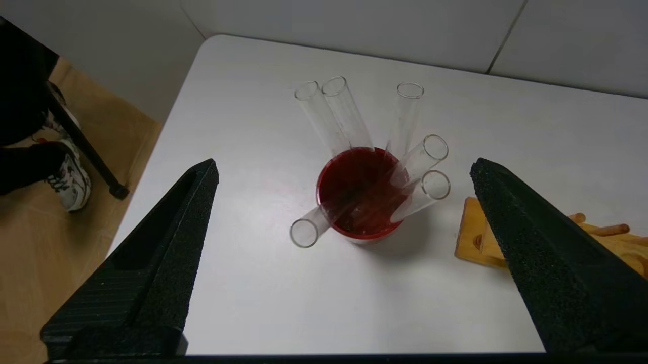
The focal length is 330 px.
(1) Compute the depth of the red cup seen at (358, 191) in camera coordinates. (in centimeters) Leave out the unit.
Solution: 32.7
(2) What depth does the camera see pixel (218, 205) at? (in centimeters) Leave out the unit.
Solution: 40.1
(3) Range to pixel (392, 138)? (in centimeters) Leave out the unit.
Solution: 26.5
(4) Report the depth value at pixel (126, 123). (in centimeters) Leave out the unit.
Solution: 147.3
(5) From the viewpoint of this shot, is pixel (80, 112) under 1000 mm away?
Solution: no
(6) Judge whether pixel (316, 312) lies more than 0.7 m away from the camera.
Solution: no
